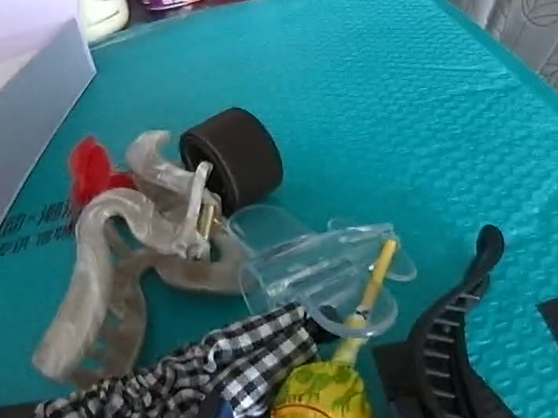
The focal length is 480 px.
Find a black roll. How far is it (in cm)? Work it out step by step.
Pixel: (234, 163)
Edge pixels: (203, 119), (266, 199)
Span in pixels = sqrt((266 - 203)**2 + (199 - 119)**2) = 102 px
Physical span ~ 4.2 cm
Distance = focal length * physical span / span in pixels = 480 * 4.2 / 102 = 19.8 cm
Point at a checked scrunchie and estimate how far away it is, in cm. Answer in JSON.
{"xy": [164, 394], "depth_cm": 12.6}
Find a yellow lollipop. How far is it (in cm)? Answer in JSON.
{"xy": [322, 412], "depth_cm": 11.6}
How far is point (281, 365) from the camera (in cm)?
13.0
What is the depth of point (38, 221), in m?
0.224
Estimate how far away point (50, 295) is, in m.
0.186
